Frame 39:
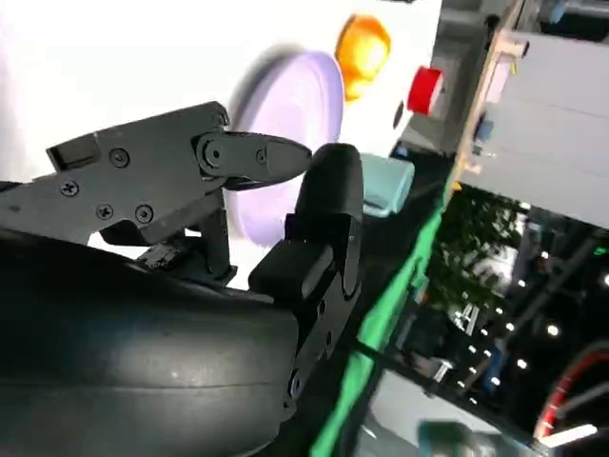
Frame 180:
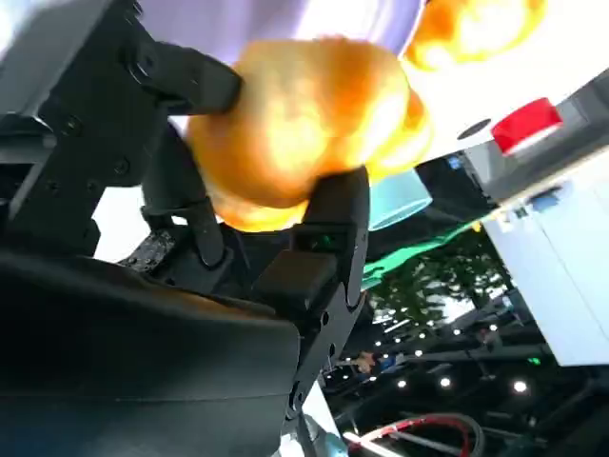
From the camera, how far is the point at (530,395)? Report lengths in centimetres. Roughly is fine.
Roughly 389cm.

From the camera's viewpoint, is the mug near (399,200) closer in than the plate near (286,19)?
Nope.

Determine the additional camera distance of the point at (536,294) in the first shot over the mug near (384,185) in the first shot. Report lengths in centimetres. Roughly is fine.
Roughly 399cm.

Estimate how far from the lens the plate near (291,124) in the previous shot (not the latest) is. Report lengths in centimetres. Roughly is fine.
Roughly 38cm.

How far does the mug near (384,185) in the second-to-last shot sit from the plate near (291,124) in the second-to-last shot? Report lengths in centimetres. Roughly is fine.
Roughly 23cm.

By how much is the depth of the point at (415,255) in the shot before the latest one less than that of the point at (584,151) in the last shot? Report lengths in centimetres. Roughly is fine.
63cm.

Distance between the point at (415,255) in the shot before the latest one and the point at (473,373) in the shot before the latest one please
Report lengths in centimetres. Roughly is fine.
Roughly 417cm.

